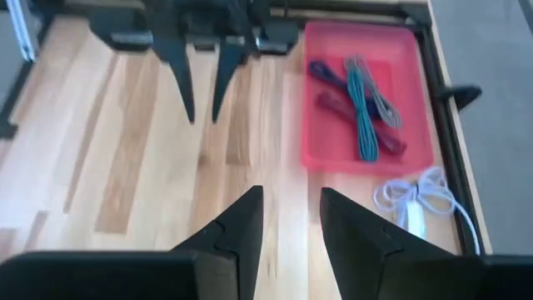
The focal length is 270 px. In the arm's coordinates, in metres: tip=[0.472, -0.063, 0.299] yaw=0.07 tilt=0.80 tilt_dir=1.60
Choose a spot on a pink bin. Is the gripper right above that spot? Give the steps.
Pink bin: pixel (410, 83)
Going straight down, the gripper lands at: (265, 256)
Error right in the image ≈ 0.242 m
Error up in the image ≈ 0.269 m
Image right, in the arm's axes = (cos(yaw), sin(yaw)) = (cos(0.07), sin(0.07)) = (0.998, 0.070)
Image up, in the arm's axes = (-sin(yaw), cos(yaw)) = (-0.070, 0.998)
Move = error right × image right + error up × image up = 0.242 × (0.998, 0.070) + 0.269 × (-0.070, 0.998) = (0.223, 0.285) m
Goal = tip + move = (0.472, -0.063) + (0.223, 0.285) = (0.695, 0.222) m
Length of the move = √(0.223² + 0.285²) = 0.362 m
Lined up (within 0.02 m)? 0.362 ≥ 0.02, so no
